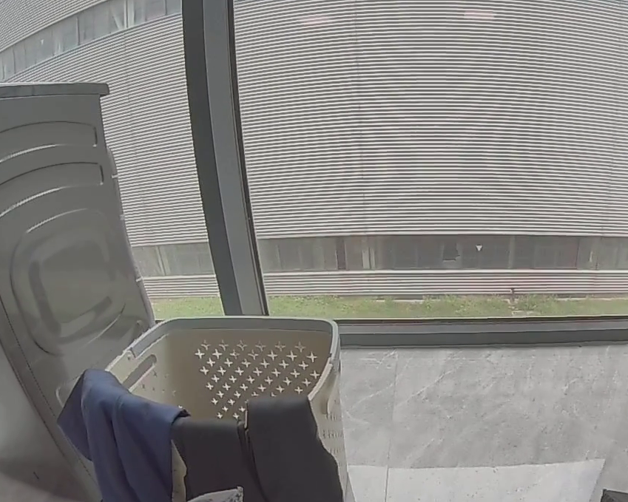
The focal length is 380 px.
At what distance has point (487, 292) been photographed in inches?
46.35

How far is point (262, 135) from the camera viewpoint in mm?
1190

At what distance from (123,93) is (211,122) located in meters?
0.43

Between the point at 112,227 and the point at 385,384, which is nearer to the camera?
the point at 112,227

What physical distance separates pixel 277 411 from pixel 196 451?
15.1 cm

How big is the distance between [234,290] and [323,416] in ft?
2.40

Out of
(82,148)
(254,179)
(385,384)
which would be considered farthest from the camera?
(254,179)

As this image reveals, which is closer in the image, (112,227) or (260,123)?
(112,227)

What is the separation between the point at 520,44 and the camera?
91.3 centimetres

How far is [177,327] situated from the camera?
766 millimetres

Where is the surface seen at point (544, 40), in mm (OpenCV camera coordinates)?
(605, -621, 890)

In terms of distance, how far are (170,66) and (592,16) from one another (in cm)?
125.2

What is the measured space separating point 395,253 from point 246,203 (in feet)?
1.64

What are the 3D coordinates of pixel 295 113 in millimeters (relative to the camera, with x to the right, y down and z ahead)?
(-64, -408, 1141)

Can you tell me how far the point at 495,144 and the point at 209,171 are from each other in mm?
820

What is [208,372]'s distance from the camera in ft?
2.60

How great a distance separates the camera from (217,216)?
1140mm

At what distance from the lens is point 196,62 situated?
101.7 cm

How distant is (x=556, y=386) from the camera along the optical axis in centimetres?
87.7

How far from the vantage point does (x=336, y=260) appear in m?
1.26

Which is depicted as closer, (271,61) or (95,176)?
(95,176)

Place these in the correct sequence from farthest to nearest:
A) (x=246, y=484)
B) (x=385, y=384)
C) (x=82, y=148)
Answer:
1. (x=385, y=384)
2. (x=82, y=148)
3. (x=246, y=484)

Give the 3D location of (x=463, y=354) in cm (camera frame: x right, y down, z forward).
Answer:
(46.1, 32.3, 110.7)
